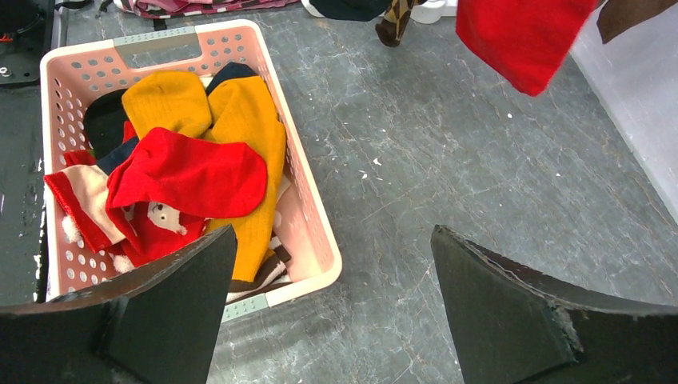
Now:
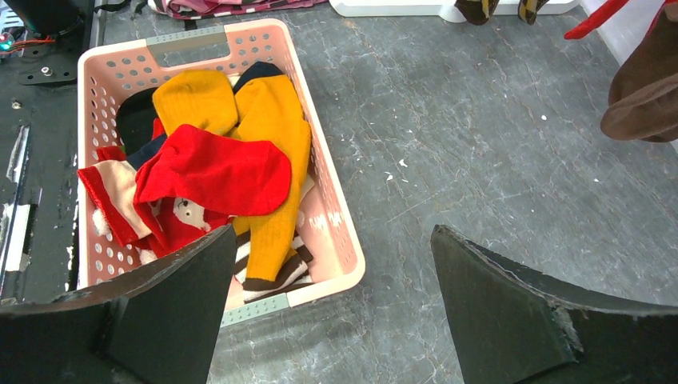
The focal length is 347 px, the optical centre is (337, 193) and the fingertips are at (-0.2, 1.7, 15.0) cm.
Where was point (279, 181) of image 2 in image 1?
[255, 182]
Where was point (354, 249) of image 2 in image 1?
[331, 247]
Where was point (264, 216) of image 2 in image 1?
[240, 218]
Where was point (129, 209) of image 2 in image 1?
[101, 214]
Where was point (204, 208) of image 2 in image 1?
[179, 211]
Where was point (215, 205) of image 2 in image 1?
[191, 208]
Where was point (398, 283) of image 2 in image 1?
[375, 279]
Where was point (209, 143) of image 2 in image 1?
[183, 146]
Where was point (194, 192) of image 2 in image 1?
[169, 196]
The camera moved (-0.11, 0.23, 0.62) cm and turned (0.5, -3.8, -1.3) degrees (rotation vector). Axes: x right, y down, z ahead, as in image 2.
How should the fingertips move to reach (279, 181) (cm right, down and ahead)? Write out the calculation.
Same point in image 1: (255, 182)
Lens distortion: small
Without the rotation = (255, 182) rotated by (-0.5, 3.8, 1.3) degrees = (279, 184)
Parallax in y = 184 − 181 = 3 px, too small to triangulate
Depth by eye ≈ 32.3 cm
Right of the camera = (x − centre x) × depth ÷ focal length = (279 − 337) × 32.3 ÷ 347 = -5.4 cm
Down from the camera = (y − centre y) × depth ÷ focal length = (181 − 193) × 32.3 ÷ 347 = -1.1 cm
Offset = (right, down, depth) − fingertips = (-5.4, -1.1, 32.3) − (-0.2, 1.7, 15.0) = (-5.2, -2.8, 17.3) cm
Between the fingers? no
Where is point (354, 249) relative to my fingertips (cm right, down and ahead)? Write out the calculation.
Same point in image 1: (331, 247)
Lens distortion: small
Without the rotation = (331, 247) rotated by (-0.5, 3.8, 1.3) degrees = (353, 250)
Parallax in x = 353 − 354 = -1 px, too small to triangulate
Depth by eye ≈ 27.6 cm
Right of the camera = (x − centre x) × depth ÷ focal length = (354 − 337) × 27.6 ÷ 347 = 1.4 cm
Down from the camera = (y − centre y) × depth ÷ focal length = (249 − 193) × 27.6 ÷ 347 = 4.5 cm
Offset = (right, down, depth) − fingertips = (1.4, 4.5, 27.6) − (-0.2, 1.7, 15.0) = (1.6, 2.8, 12.6) cm
Between the fingers? no
